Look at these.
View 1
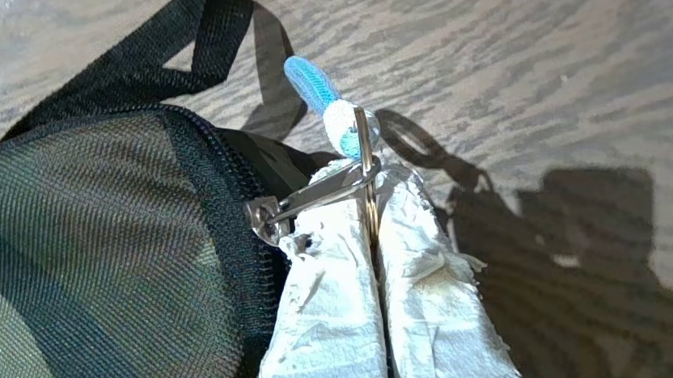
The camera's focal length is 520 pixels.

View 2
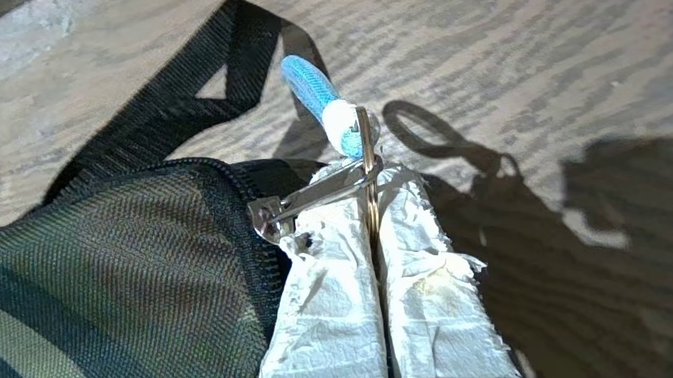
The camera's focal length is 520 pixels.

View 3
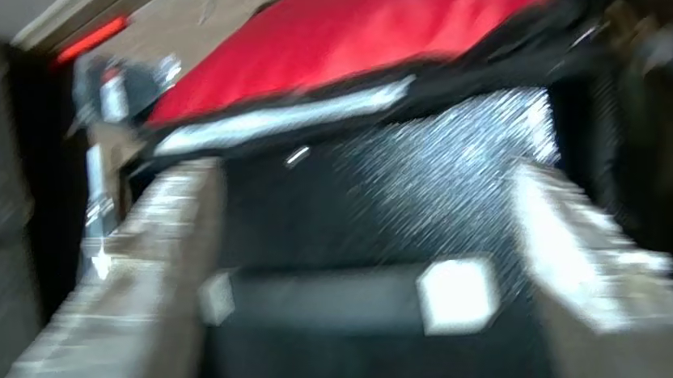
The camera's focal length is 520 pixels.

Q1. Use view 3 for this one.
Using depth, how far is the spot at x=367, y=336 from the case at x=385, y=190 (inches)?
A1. 2.9 in

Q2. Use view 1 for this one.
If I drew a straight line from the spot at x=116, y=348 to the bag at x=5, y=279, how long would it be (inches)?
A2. 1.8 in

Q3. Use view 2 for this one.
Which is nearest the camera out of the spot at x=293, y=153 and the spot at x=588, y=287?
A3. The spot at x=588, y=287

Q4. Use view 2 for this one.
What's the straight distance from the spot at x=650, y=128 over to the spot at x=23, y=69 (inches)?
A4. 16.5 in

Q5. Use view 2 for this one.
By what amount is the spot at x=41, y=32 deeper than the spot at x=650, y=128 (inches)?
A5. 4.1 in

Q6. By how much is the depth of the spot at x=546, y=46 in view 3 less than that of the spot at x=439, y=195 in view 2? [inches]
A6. 4.6 in

